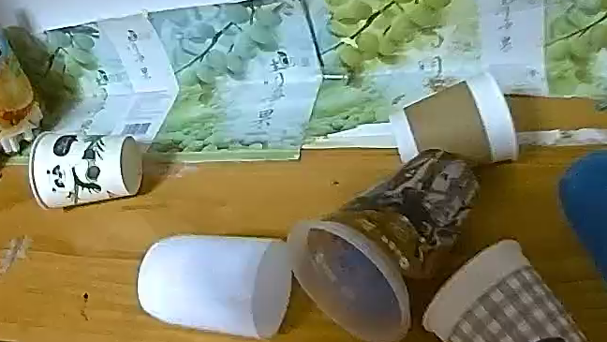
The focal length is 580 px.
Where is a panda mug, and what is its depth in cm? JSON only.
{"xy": [85, 168], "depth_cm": 47.2}
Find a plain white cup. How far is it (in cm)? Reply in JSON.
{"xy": [214, 285], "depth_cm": 34.9}
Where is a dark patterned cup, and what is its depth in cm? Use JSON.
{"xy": [390, 243], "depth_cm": 31.1}
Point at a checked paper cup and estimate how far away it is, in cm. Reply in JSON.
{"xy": [512, 327], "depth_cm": 27.1}
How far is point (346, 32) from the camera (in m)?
0.51
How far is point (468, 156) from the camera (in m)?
0.39
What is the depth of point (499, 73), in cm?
48.9
